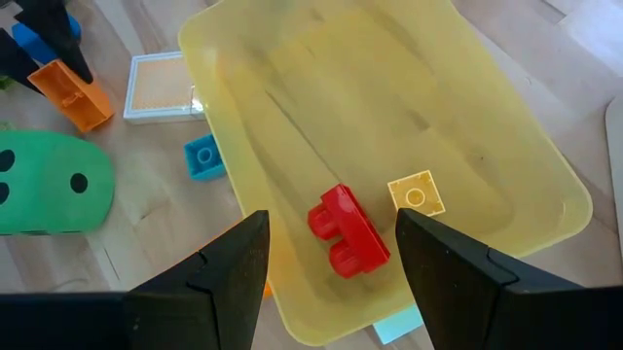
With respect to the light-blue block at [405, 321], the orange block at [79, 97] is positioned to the left in the frame.
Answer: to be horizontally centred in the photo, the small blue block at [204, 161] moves right.
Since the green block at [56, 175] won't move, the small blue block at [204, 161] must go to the left in the image to meet it.
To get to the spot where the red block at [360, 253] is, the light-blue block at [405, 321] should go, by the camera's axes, 2.7 cm to the left, 4.1 cm up and 1.3 cm forward.
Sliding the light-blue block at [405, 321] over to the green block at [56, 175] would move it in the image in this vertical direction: up.
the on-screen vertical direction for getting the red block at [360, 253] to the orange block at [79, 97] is up
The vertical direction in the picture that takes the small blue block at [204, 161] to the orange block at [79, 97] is up.
